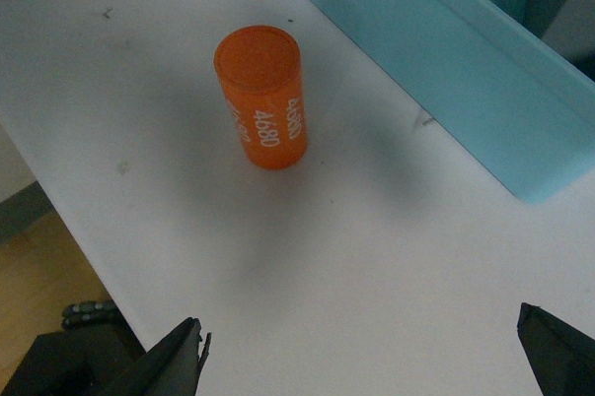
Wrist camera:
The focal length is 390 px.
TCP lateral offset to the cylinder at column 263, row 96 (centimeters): 3.3 left
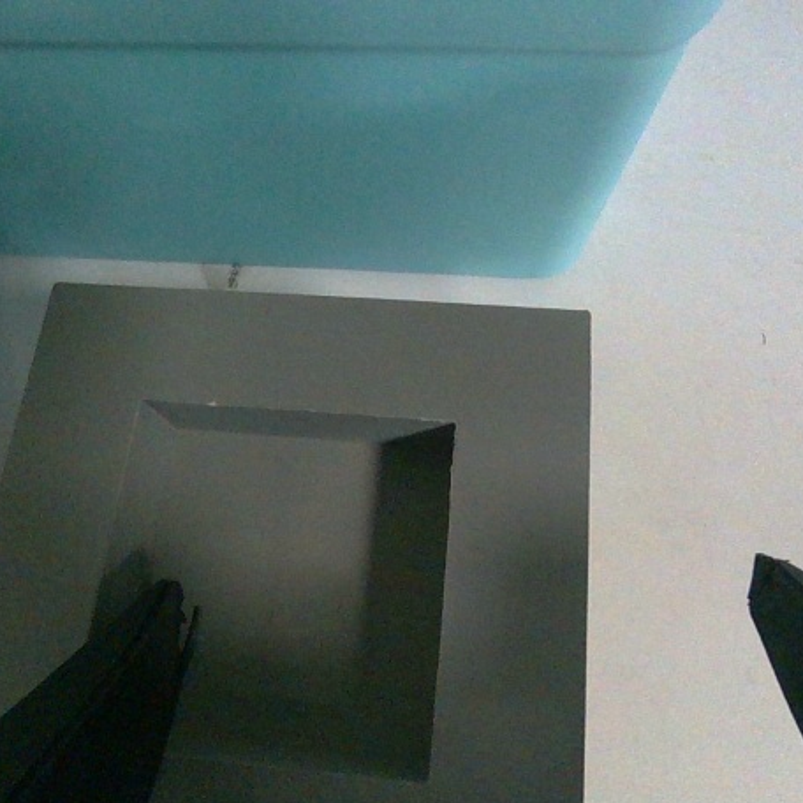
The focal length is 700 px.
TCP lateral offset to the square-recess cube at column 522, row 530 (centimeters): 1.2 right
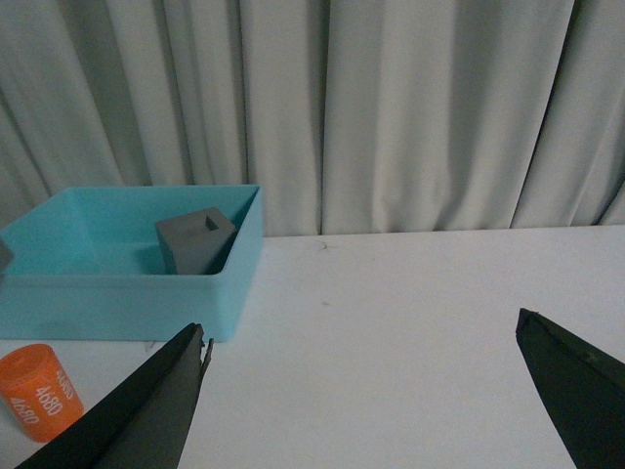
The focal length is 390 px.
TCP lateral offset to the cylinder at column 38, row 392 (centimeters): 24.2 left
